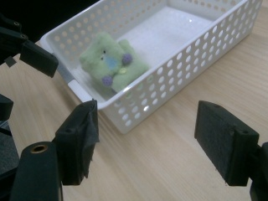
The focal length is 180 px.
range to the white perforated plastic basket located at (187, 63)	9 inches
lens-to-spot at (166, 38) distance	13 inches
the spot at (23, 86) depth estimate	14 inches
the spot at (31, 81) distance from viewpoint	15 inches
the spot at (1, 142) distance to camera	47 inches
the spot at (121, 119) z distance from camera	8 inches
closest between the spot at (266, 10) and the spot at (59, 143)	the spot at (59, 143)
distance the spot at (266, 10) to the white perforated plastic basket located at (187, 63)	8 inches
